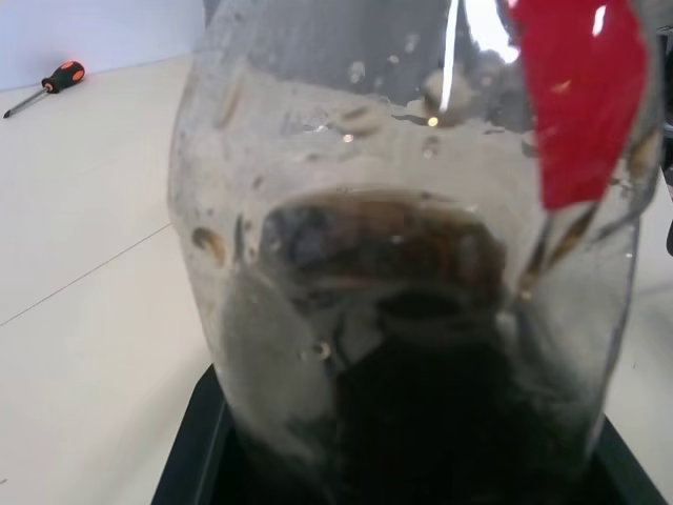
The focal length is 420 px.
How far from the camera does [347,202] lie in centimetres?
17.3

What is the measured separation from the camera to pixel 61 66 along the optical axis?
568mm

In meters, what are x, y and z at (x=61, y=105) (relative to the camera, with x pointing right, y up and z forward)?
(-0.347, 0.189, 0.516)

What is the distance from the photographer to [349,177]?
18.7 centimetres

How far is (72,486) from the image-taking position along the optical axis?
0.17m

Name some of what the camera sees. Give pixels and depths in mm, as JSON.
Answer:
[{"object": "screwdriver", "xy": [66, 76], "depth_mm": 560}]

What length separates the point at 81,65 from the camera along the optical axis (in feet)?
1.94

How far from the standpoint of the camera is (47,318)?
246mm

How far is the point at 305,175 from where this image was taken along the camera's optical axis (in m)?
0.18

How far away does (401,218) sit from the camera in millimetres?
167
